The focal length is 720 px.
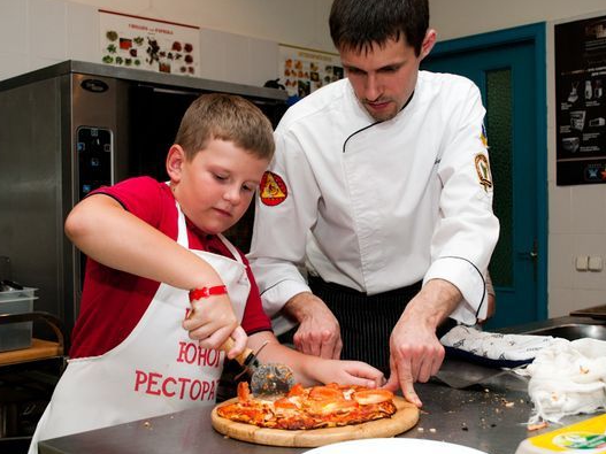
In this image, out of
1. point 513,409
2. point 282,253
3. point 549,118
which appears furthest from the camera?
point 549,118

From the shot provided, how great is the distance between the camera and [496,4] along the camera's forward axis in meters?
4.21

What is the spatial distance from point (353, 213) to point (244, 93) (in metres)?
1.37

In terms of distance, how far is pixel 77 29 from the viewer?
3.41 meters

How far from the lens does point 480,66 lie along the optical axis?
4.34 metres

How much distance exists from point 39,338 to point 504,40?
2986 mm

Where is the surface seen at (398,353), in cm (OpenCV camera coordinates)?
(16, 21, 122)

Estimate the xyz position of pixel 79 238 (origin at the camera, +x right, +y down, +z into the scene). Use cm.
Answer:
(-37, 2, 119)

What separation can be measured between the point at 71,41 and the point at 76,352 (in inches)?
93.0

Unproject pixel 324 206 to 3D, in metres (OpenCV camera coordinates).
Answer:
(0.05, -0.05, 1.74)

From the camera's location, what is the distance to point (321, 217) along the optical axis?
1.78m

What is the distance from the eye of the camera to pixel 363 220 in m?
1.68

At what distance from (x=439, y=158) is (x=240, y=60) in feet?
8.50

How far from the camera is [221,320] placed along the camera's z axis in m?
1.08

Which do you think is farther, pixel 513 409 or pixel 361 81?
pixel 361 81

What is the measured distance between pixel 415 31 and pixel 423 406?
726 millimetres

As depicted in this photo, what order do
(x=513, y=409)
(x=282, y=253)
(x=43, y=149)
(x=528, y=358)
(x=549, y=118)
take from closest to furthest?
(x=513, y=409) → (x=528, y=358) → (x=282, y=253) → (x=43, y=149) → (x=549, y=118)

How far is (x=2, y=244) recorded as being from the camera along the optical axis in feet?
8.98

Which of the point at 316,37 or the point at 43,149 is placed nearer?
the point at 43,149

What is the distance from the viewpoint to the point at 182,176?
1468mm

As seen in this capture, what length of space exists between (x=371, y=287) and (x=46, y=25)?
2.33 m

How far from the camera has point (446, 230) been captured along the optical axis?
151 centimetres

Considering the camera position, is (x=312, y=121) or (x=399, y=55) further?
(x=312, y=121)
